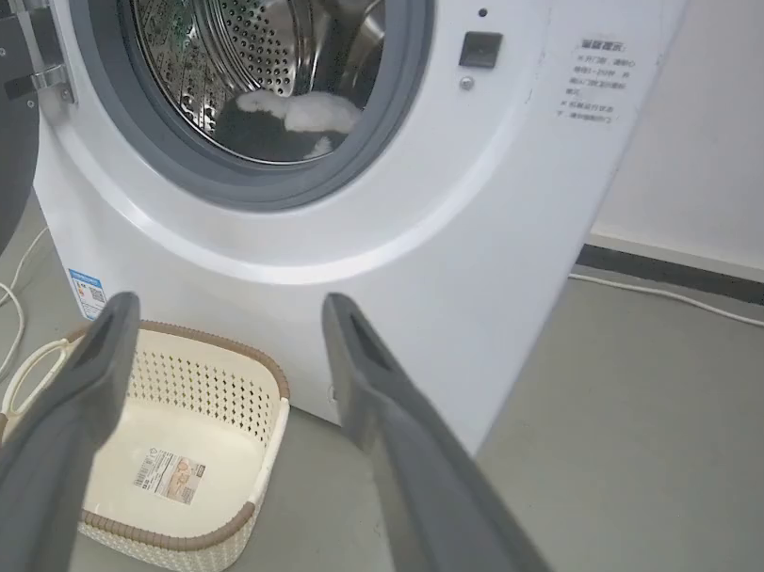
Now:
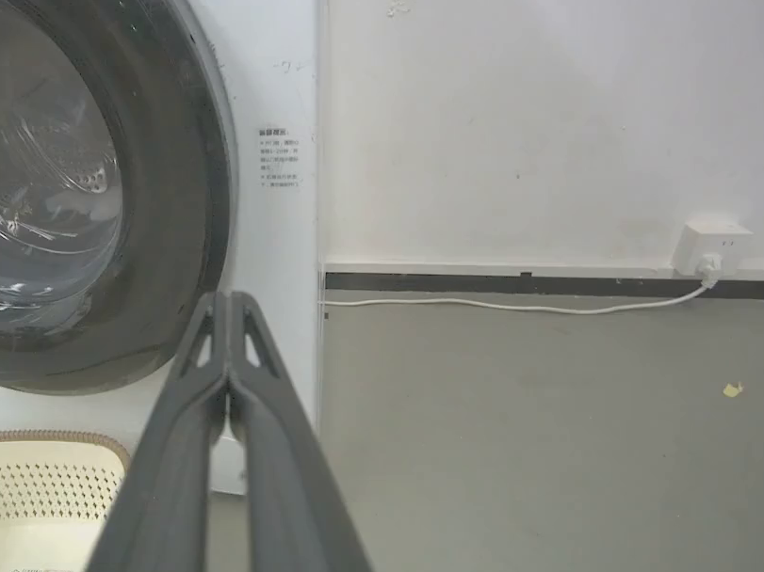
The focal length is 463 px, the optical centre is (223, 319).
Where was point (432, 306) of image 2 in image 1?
[644, 294]
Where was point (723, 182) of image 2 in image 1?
out of view
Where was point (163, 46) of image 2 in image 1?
out of view
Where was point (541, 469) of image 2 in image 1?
[735, 514]
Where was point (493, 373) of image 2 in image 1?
[704, 390]
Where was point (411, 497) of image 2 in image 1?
[570, 499]
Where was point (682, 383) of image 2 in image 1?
out of view
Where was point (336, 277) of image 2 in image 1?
hidden
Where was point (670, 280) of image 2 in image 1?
out of view
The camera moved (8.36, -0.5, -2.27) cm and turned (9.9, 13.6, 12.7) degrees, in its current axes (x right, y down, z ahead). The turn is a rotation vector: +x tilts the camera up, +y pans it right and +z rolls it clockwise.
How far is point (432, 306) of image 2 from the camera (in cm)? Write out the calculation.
Match in image 1: (644, 294)
Lens distortion: too large to triangulate
Depth ≈ 98.8 cm
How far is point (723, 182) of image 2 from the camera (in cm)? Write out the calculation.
Match in image 1: out of view, so can't triangulate
Depth ≈ 77.8 cm
